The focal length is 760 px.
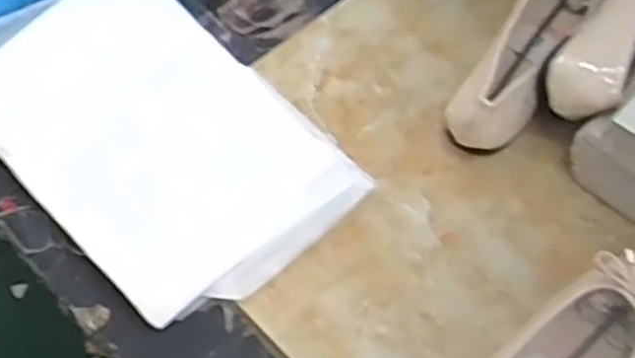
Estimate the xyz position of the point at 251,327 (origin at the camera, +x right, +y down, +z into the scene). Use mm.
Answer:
(-50, 110, 556)

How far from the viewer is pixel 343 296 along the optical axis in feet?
1.86

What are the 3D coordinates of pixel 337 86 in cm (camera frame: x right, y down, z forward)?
(1.5, -8.0, 67.1)

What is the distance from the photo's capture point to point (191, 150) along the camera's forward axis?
2.080 feet

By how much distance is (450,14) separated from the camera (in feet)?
2.33

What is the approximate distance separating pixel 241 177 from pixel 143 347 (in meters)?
0.16

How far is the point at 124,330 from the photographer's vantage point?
0.55 m

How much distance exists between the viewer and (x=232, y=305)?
1.843 feet

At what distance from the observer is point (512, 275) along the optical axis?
1.926ft

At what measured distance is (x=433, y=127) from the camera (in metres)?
0.64

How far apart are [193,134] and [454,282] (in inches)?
9.66

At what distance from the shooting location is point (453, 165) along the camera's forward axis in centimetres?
63.5

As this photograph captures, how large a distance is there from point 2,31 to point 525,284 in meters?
0.48

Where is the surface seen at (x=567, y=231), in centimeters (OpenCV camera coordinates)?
(18.7, 4.0, 60.5)

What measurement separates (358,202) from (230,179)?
0.349 feet

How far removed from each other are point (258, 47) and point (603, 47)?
28.5 cm

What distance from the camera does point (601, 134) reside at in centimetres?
57.1
